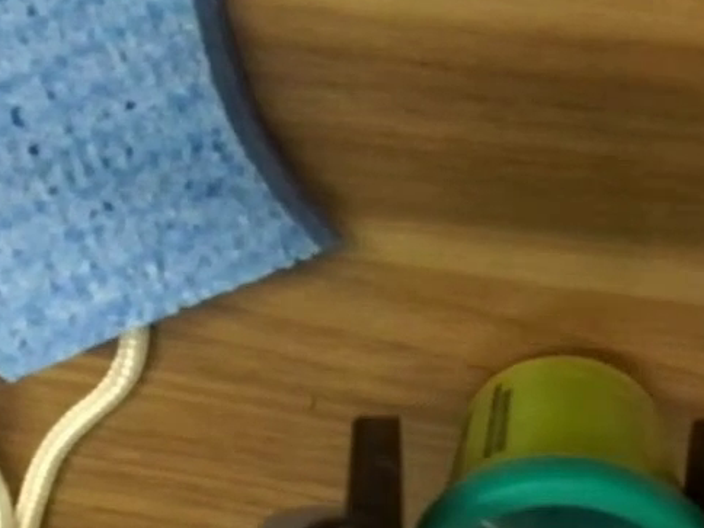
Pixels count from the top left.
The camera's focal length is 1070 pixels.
<question>Please give distance of the spot at pixel (34, 434) from the spot at pixel (272, 147). Give it in centimeters.</question>
<answer>It's about 8.5 centimeters.</answer>
<question>How far does the camera sit from the spot at pixel (604, 351)? Give it in centimeters.</question>
<answer>About 20.2 centimeters.</answer>
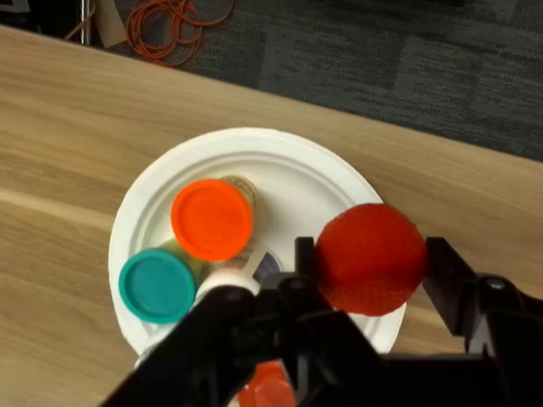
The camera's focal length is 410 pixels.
<question>Please give distance of the spot at pixel (41, 269) from the orange-lidded tub at (212, 220). Give it in centimeters.</question>
<answer>It's about 18.7 centimeters.</answer>
<question>How far does the camera sit from the spot at pixel (66, 247)? Give it in centimeters.</question>
<answer>About 34.4 centimeters.</answer>
